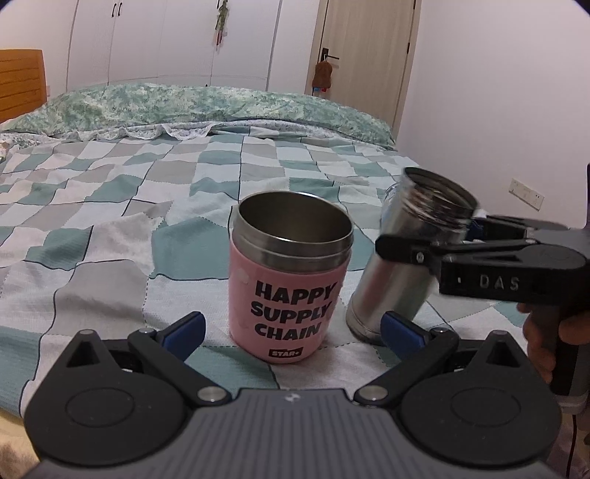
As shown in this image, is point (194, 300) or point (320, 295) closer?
point (320, 295)

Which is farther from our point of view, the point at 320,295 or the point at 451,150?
the point at 451,150

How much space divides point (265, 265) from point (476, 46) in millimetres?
2222

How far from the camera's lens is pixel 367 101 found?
207.5 cm

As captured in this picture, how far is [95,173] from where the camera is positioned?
0.489 meters

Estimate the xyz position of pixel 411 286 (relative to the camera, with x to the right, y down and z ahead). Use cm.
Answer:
(8.7, 3.0, 19.0)

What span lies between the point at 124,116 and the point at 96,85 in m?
1.381

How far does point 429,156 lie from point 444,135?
23.1 cm

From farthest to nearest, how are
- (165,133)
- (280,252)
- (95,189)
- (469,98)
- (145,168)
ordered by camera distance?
(469,98) > (165,133) > (145,168) > (95,189) > (280,252)

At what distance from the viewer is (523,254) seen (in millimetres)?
101

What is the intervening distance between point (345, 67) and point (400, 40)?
63.0 cm

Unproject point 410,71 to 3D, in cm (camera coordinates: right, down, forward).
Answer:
(105.7, -157.6, 196.2)

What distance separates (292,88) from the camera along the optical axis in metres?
1.915

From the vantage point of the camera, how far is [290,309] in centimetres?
16.6

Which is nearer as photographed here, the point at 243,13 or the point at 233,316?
the point at 233,316

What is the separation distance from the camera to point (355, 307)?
0.230 metres

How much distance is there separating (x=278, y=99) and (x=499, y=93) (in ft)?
4.801

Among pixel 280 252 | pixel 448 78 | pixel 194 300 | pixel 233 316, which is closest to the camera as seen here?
pixel 280 252

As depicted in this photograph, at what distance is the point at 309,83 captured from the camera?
6.270 feet

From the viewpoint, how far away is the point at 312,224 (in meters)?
0.209

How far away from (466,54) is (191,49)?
203.6 cm

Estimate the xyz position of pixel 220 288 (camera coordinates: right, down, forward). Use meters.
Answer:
(-0.072, 0.042, 0.263)

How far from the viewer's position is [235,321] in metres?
0.191
